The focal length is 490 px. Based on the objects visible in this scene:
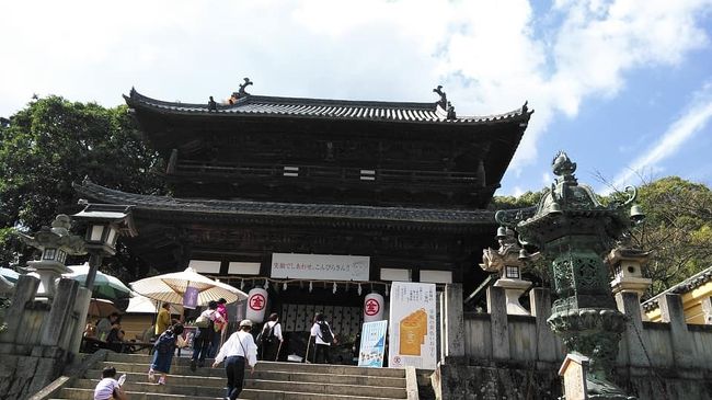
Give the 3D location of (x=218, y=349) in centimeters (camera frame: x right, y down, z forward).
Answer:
(-334, 362, 1184)

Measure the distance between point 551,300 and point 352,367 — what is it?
14.6 ft

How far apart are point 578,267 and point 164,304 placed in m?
11.6

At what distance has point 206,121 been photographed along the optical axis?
18.3 metres

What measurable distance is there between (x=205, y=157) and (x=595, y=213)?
1613cm

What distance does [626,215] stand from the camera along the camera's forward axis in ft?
20.5

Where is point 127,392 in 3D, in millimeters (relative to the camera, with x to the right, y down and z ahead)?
(-4304, 3633, 9180)

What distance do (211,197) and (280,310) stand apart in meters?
5.07

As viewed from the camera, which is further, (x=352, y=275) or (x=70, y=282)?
(x=352, y=275)

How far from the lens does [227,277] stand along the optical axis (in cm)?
1568

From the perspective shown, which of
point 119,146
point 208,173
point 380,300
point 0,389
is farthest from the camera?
point 119,146

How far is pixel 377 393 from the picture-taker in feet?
30.8

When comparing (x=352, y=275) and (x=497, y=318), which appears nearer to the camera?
(x=497, y=318)

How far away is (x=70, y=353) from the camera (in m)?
10.4

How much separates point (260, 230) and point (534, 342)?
9260 mm

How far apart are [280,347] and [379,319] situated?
3300 mm

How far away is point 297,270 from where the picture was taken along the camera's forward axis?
50.9ft

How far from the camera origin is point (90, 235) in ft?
39.0

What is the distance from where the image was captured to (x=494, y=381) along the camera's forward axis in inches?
367

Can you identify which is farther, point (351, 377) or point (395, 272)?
point (395, 272)

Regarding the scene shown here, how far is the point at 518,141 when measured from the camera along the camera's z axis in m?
18.9

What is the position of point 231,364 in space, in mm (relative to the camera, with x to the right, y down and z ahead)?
(-2088, 2759, 8180)

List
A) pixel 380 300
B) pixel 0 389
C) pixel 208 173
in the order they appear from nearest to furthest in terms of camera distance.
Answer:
1. pixel 0 389
2. pixel 380 300
3. pixel 208 173
